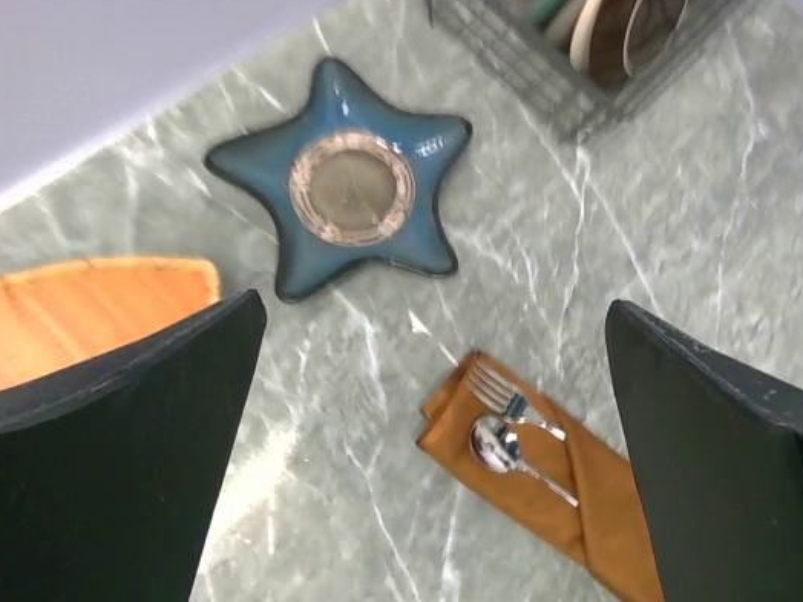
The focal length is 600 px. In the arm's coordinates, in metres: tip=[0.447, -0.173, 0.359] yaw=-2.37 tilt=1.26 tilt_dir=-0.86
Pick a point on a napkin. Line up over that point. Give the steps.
Napkin: at (603, 533)
Spot straight below the gripper: (367, 419)
Gap right in the image ≈ 0.181 m
Gap up in the image ≈ -0.080 m
Image right, in the arm's axes = (cos(yaw), sin(yaw)) = (cos(-2.37), sin(-2.37)) = (-0.717, -0.697)
Image up, in the arm's axes = (-sin(yaw), cos(yaw)) = (0.697, -0.717)
Move = gap right · image right + gap up · image up = 0.181 · (-0.717, -0.697) + (-0.080) · (0.697, -0.717) = (-0.186, -0.069) m
New position = tip + move = (0.447, -0.173) + (-0.186, -0.069) = (0.261, -0.242) m
Distance to move = √((-0.186)² + (-0.069)²) = 0.198 m
Lined up to begin with (within 0.02 m)? 0.198 ≥ 0.02, so no
